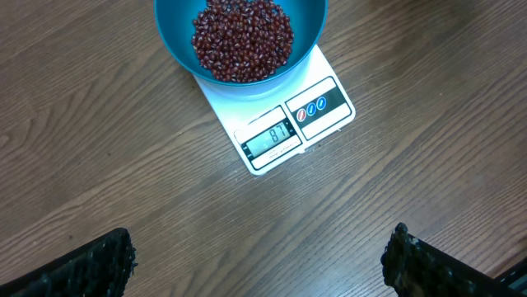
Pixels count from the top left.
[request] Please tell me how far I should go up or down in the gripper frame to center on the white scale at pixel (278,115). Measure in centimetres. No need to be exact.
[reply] Down 4cm
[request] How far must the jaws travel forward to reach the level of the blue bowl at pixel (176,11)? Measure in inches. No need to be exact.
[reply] 10in
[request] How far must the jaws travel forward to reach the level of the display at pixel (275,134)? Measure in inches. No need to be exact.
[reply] 9in
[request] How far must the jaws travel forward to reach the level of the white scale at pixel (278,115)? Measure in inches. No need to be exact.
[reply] 10in
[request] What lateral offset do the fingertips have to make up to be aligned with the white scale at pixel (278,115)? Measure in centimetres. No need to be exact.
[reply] Right 2cm
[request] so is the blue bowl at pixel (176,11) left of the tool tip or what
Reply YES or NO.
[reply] YES
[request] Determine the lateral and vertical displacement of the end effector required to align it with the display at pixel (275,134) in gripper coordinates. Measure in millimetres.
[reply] Right 14mm, down 58mm
